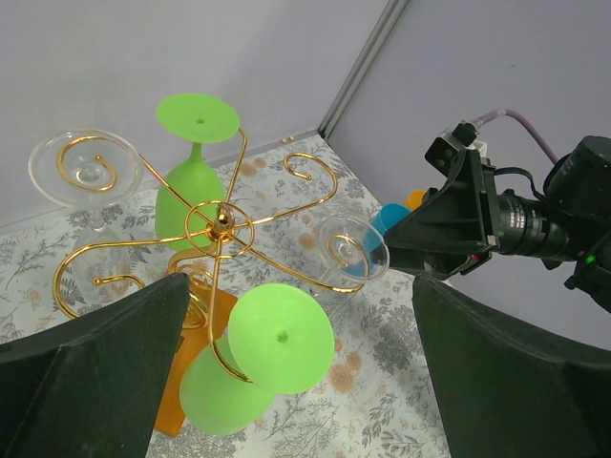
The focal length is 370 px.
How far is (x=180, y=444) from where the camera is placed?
1.572 feet

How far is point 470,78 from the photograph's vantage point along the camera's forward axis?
0.702 meters

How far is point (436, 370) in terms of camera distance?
0.122m

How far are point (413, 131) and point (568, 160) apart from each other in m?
0.531

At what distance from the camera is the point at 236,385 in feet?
0.926

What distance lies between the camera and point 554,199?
333 mm

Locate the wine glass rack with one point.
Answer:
[221, 226]

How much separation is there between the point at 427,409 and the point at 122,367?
66.3 cm

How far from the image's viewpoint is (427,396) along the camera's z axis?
25.94 inches

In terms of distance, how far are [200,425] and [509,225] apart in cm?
32.8

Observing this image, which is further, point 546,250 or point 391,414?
point 391,414

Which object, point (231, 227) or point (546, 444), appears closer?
point (546, 444)

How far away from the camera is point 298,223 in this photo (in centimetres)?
76.1

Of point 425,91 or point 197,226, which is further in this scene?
point 425,91

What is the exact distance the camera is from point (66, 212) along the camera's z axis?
1.928 feet

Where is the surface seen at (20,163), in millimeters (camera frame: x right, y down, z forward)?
(-377, -92, 481)

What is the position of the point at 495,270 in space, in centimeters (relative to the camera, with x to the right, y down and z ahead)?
(41.2, 8.1, 81.3)
